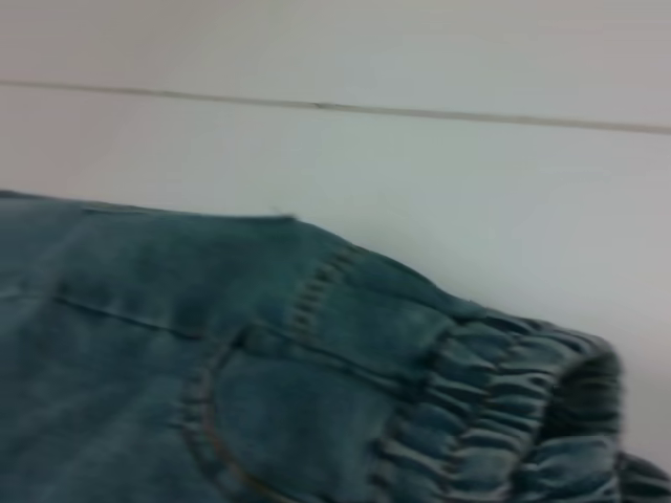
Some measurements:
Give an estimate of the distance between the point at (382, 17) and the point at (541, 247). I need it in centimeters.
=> About 19.7 cm
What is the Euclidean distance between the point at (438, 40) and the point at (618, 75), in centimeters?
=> About 10.1 cm
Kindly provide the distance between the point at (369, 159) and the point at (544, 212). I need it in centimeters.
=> About 9.3 cm
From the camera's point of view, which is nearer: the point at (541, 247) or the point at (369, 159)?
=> The point at (541, 247)
